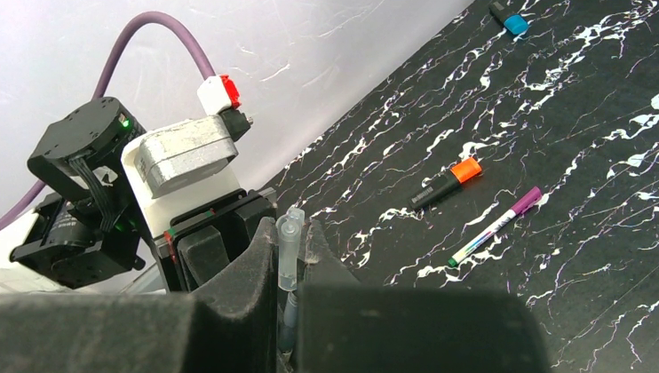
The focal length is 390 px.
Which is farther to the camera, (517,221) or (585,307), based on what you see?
(517,221)

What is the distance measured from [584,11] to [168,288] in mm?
712

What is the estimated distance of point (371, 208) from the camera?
1.930ft

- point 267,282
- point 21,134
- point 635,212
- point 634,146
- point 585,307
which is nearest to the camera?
point 267,282

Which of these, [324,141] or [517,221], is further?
[324,141]

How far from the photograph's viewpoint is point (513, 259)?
0.45m

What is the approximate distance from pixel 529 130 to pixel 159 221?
1.651ft

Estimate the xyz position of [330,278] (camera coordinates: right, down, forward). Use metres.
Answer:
(0.000, 0.020, 0.086)

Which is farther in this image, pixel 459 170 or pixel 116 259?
pixel 459 170

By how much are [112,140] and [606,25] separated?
0.68 m

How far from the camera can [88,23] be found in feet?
1.66

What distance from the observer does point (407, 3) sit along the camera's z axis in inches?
28.69

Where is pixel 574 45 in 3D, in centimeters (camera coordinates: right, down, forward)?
(36.5, -21.0, 58.2)

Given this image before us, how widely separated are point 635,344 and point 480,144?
29.4 cm

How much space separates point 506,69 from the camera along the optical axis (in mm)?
618

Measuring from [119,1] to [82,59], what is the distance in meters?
0.10

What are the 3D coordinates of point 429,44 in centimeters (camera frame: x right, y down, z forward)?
(19.1, -27.2, 74.2)

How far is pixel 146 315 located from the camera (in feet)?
0.11

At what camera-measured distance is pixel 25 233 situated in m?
0.30

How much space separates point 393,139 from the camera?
647 millimetres

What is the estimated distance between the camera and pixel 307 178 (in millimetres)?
694

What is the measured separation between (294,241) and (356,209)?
48.3 centimetres

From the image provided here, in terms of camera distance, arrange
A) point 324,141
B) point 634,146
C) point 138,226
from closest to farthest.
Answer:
point 138,226, point 634,146, point 324,141
